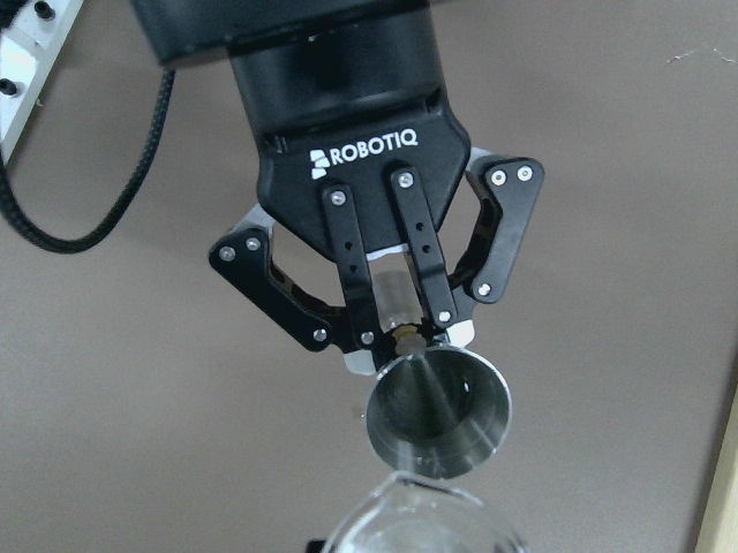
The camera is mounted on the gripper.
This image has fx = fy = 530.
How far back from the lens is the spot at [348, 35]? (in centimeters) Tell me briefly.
The spot at [348, 35] sits 15.9 cm from the camera.

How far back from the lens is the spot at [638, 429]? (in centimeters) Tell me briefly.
The spot at [638, 429] sits 40.8 cm from the camera.

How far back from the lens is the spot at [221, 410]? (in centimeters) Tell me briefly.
The spot at [221, 410] sits 37.7 cm from the camera.

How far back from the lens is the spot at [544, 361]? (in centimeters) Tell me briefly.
The spot at [544, 361] sits 40.5 cm from the camera.

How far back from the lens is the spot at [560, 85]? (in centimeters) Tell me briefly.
The spot at [560, 85] sits 42.6 cm from the camera.

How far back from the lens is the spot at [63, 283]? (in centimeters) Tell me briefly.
The spot at [63, 283] sits 37.2 cm from the camera.

